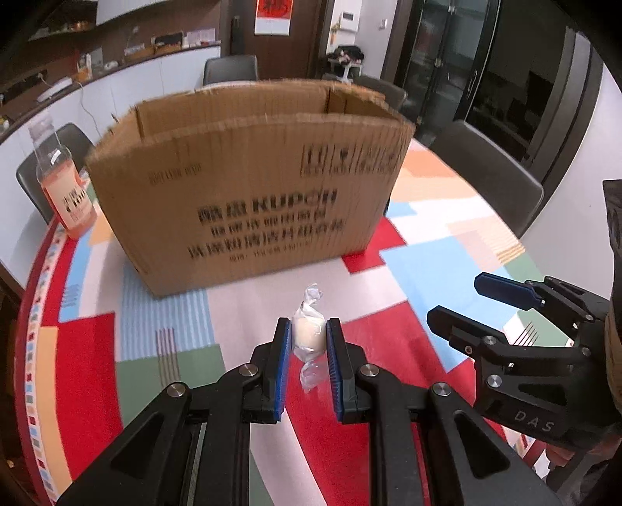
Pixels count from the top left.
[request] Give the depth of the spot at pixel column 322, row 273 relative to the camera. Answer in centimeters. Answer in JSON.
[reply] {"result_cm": 24.1}
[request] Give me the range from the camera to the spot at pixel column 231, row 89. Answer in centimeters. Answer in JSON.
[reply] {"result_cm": 19.0}
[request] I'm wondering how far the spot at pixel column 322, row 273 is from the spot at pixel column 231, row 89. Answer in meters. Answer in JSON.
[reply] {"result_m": 0.219}
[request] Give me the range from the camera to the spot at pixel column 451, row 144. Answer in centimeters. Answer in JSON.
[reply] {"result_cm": 54.2}
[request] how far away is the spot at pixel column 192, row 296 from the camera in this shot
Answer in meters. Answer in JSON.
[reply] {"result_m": 0.206}
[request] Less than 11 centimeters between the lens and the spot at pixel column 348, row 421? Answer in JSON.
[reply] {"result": true}
